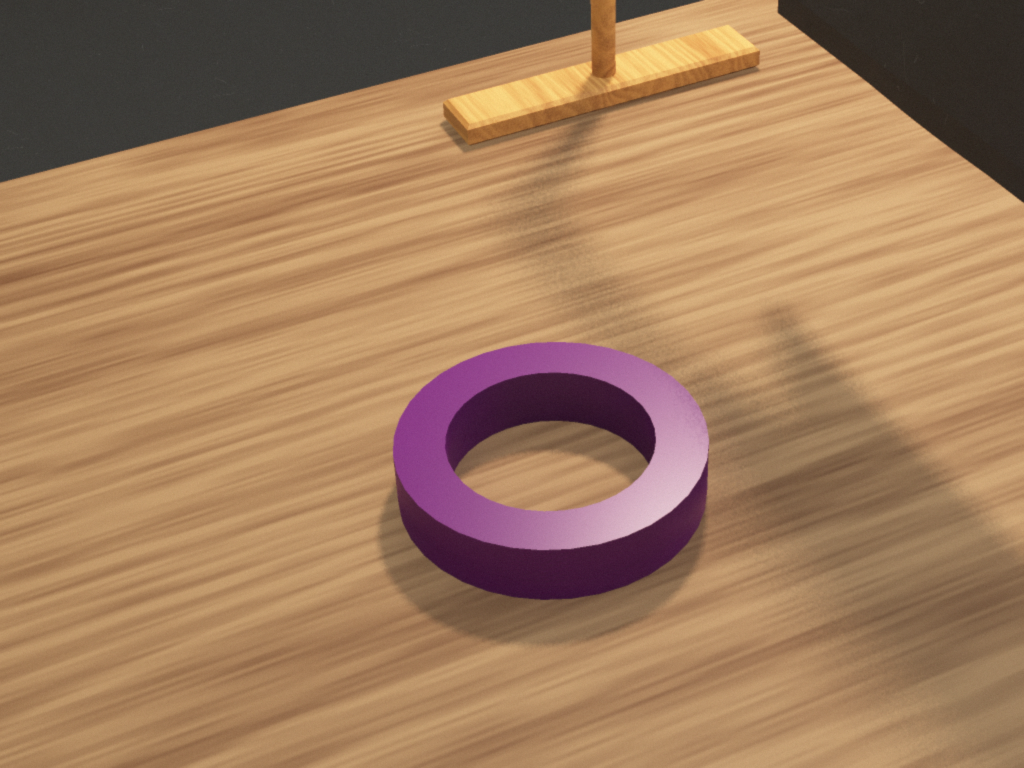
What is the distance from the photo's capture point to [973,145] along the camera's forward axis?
608mm

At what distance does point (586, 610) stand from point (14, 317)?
29.7cm

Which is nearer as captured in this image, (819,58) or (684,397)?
(684,397)

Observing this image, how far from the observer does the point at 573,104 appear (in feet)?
2.749

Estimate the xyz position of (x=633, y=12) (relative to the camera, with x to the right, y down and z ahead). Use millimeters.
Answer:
(197, -601, 2806)

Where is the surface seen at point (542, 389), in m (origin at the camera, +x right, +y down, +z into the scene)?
(0.012, 0.002, 0.658)

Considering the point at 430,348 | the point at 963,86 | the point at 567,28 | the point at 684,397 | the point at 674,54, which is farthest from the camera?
the point at 567,28

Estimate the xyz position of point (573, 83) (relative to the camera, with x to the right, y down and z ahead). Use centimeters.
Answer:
(3.0, -14.7, 84.6)

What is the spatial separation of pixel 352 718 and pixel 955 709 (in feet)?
0.631

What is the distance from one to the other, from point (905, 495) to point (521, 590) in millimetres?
147

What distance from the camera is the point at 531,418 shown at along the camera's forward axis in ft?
2.187

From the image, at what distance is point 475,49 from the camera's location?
2.732 m

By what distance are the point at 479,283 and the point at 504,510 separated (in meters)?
0.169

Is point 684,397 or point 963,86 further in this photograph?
point 684,397

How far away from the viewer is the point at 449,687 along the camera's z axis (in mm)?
567

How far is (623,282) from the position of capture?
73.7cm

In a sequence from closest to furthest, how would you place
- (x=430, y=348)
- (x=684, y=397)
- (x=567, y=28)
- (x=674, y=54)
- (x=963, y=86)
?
1. (x=963, y=86)
2. (x=684, y=397)
3. (x=430, y=348)
4. (x=674, y=54)
5. (x=567, y=28)

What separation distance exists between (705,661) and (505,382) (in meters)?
0.139

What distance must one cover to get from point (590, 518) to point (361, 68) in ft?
7.193

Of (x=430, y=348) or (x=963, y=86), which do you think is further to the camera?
(x=430, y=348)

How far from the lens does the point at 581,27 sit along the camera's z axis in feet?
9.102

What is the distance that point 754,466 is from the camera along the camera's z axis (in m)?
0.643

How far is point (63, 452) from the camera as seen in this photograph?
2.187 ft
